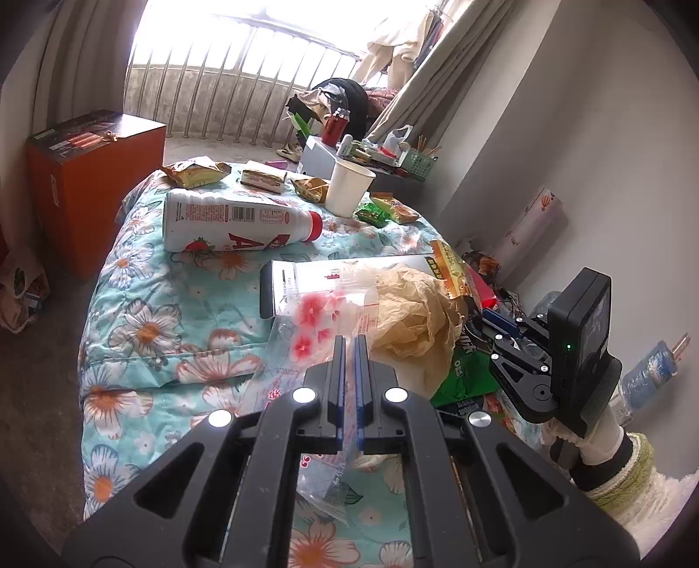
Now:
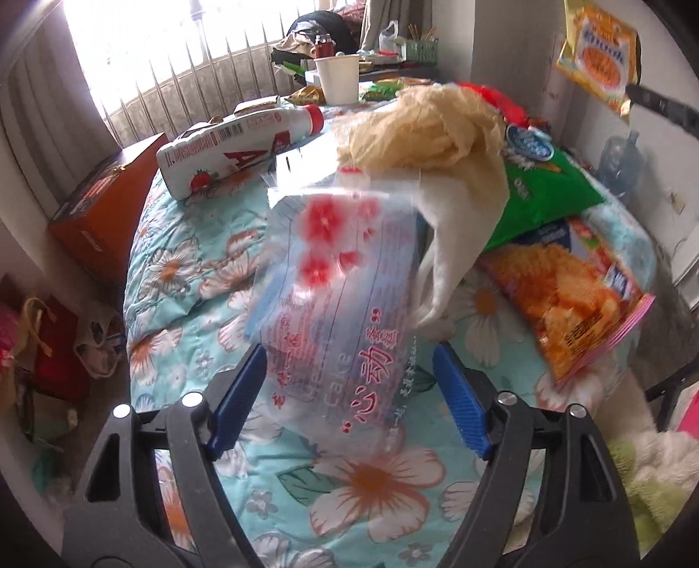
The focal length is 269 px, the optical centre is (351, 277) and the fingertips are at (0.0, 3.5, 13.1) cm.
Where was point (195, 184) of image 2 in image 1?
[191, 247]
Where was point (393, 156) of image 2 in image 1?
[382, 340]
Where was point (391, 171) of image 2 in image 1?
[377, 352]
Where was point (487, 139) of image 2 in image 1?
[450, 332]
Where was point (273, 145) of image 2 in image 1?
[271, 242]
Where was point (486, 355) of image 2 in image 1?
[396, 486]
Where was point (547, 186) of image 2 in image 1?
[476, 368]
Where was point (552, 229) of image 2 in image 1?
[469, 403]
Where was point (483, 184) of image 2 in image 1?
[434, 371]
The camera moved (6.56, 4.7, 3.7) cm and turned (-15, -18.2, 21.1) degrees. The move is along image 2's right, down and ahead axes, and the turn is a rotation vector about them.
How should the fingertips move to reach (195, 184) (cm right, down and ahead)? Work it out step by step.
Match in image 1: (191, 247)
Lens distortion: too large to triangulate
Depth ~ 23.2 cm
Right of the camera ~ -16.2 cm
Down from the camera ~ -9.7 cm
Offset = (right, down, depth) - fingertips = (-16.2, -9.7, 23.2) - (0.0, 3.5, 13.1) = (-16.2, -13.2, 10.1) cm
Between the fingers? no
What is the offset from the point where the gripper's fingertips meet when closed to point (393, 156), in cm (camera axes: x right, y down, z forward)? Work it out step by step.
Match in image 1: (382, 340)
Lens distortion: small
Corrected for the turn = (382, 340) rotated by (15, 18.2, -21.1) degrees = (482, 239)
Disparity in x = 482 - 393 = 89 px
Pixels from centre = 482 - 351 = 131 px
Depth = (focal length * move right - pixels from centre * move ahead) / disparity = (269 * 6.56 - 131 * 3.7) / 89 = (1764.64 - 484.7) / 89 = 1279.94 / 89 = 14.4 cm
Right of the camera ~ 2.4 cm
Down from the camera ~ -7.1 cm
Offset = (right, down, depth) - fingertips = (2.4, -7.1, 14.4) - (0.0, 3.5, 13.1) = (2.4, -10.6, 1.3) cm
Between the fingers? no
